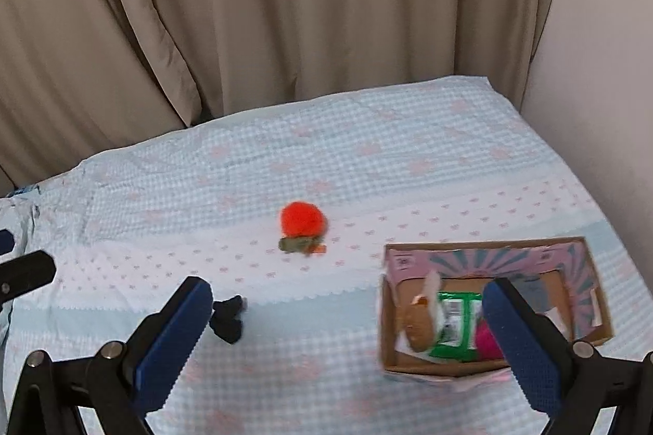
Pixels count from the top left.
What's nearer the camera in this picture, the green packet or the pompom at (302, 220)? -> Between the pompom at (302, 220) and the green packet, the nearer to the camera turns out to be the green packet.
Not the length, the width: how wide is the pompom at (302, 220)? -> The pompom at (302, 220) has a width of 7.6 cm.
